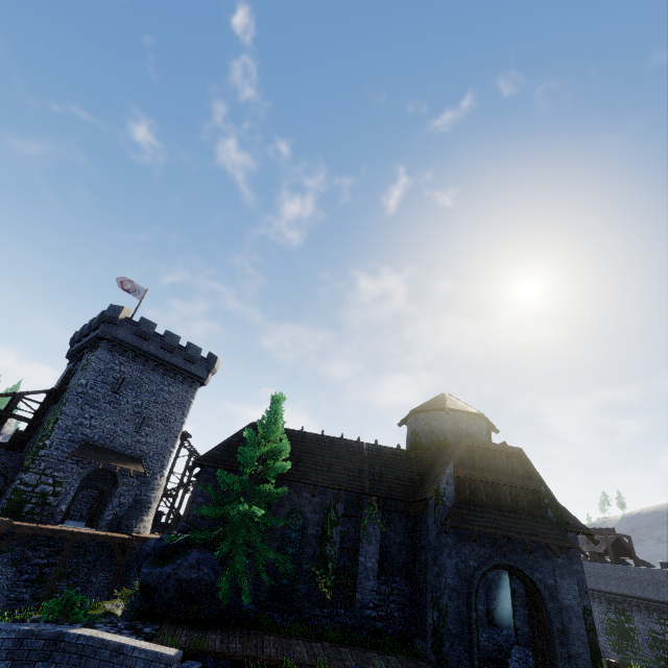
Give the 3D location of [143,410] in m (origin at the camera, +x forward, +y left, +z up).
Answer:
(30.42, 17.35, -6.99)

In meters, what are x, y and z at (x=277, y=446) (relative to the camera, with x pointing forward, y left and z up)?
(16.09, 2.74, -5.41)

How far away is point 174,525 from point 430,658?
29728 mm

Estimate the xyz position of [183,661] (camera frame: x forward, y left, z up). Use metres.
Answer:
(9.73, 4.39, -9.53)

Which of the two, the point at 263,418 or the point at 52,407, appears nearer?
the point at 263,418

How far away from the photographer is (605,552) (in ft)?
137

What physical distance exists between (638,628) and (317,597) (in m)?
39.2

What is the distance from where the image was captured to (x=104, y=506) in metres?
27.3

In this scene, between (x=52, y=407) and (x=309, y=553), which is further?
(x=52, y=407)

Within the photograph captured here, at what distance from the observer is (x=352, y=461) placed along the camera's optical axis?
1986 centimetres

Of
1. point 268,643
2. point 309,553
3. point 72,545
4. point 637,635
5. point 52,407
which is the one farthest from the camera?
point 637,635

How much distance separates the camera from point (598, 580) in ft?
124

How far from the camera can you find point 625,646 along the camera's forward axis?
34.0 meters

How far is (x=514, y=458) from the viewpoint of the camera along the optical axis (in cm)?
1734

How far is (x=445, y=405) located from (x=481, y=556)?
892 centimetres

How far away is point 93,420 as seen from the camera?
27375mm

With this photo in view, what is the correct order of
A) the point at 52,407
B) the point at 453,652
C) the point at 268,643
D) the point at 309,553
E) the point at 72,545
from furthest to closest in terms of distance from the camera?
the point at 52,407, the point at 72,545, the point at 309,553, the point at 453,652, the point at 268,643

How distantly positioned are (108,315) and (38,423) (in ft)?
33.3

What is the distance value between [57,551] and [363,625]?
22.5 m

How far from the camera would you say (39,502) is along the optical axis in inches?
936

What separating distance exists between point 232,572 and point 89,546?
19683 mm

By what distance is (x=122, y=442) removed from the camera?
93.8 feet

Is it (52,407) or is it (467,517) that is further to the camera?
(52,407)
